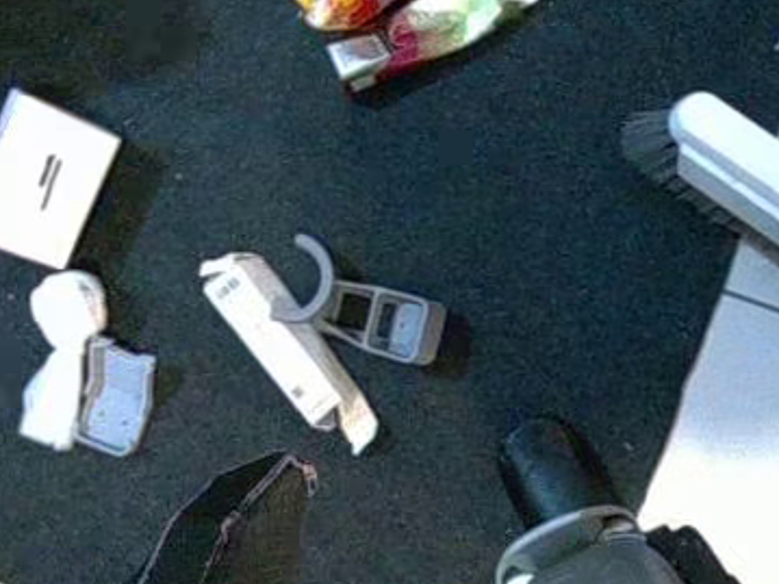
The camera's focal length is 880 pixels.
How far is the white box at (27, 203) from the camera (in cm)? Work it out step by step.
Actual span ~ 10.4 cm
Edge pixels: (5, 253), (68, 113)
Span in the image = sqrt((68 - 5)**2 + (253 - 113)**2) = 154 px
Distance = focal length * actual span / span in the image = 880 * 10.4 / 154 = 59.4 cm
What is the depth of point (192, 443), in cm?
65.5
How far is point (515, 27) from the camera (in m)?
0.63
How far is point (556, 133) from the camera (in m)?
0.64
